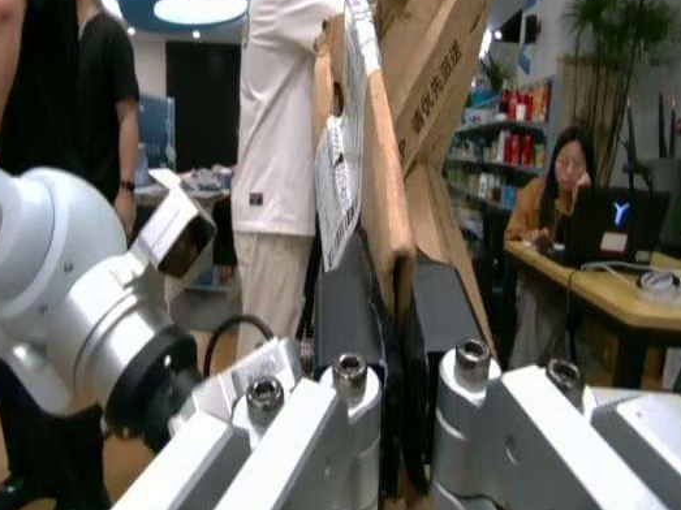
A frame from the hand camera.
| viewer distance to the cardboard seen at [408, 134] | 0.168 m |
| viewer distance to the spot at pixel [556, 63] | 3.777 m |
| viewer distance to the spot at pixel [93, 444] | 1.472 m |
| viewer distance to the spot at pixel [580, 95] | 3.574 m |
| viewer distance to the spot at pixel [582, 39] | 3.497 m |
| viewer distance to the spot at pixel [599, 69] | 3.455 m |
